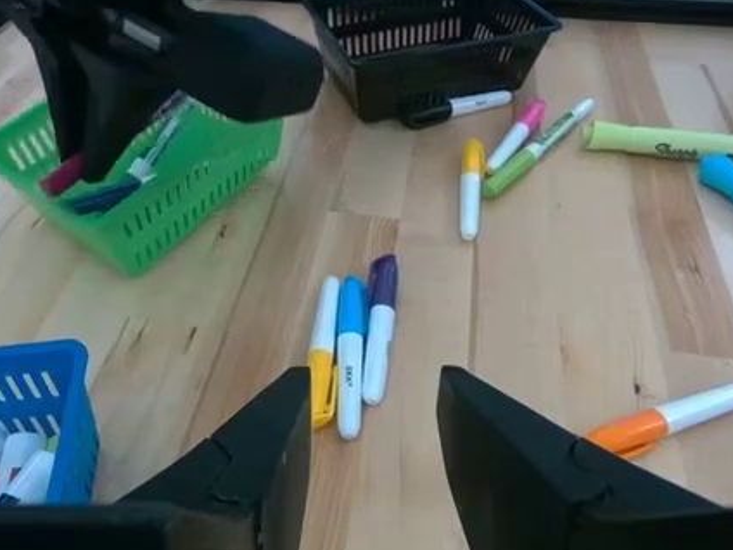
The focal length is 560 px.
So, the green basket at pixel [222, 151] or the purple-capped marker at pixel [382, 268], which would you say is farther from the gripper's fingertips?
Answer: green basket
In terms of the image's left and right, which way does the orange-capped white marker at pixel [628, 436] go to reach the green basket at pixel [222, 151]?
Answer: left
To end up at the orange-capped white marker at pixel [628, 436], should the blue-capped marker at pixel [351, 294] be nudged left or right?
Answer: right
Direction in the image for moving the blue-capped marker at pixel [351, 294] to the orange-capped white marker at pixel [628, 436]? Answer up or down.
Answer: down
